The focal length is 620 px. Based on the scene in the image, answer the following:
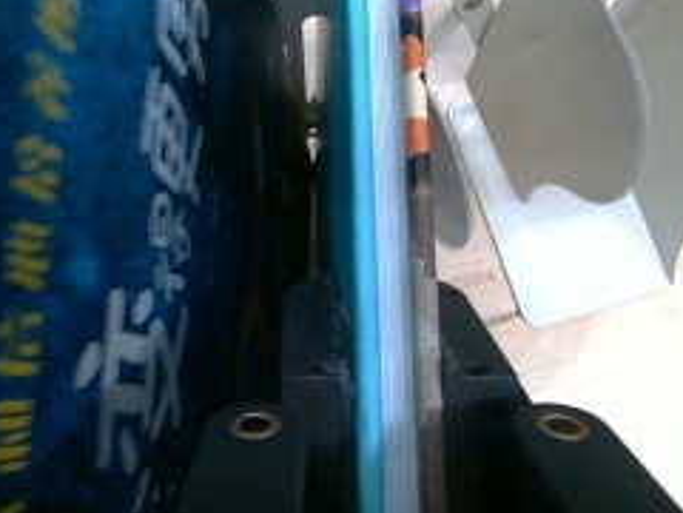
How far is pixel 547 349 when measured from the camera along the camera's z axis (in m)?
0.336

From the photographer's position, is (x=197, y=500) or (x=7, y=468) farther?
(x=7, y=468)

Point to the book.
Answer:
[382,229]

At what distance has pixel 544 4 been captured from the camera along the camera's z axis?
9.55 inches

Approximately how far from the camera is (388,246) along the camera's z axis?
0.251ft

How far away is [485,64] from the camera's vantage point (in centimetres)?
31.6

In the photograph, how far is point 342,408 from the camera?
0.079 meters

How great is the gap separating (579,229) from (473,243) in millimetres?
59

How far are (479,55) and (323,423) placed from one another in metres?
0.278

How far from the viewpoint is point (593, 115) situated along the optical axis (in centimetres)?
24.0

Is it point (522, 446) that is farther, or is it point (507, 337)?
point (507, 337)

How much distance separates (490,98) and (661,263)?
13.2 centimetres

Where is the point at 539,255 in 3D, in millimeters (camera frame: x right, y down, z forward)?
(109, 0, 345)

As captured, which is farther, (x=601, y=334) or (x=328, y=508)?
(x=601, y=334)

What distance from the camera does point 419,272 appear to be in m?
0.076

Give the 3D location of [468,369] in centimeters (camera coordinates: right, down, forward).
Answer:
(1.7, 1.5, 8.2)

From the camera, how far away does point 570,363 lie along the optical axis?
335 mm

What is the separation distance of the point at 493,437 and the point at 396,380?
15 millimetres
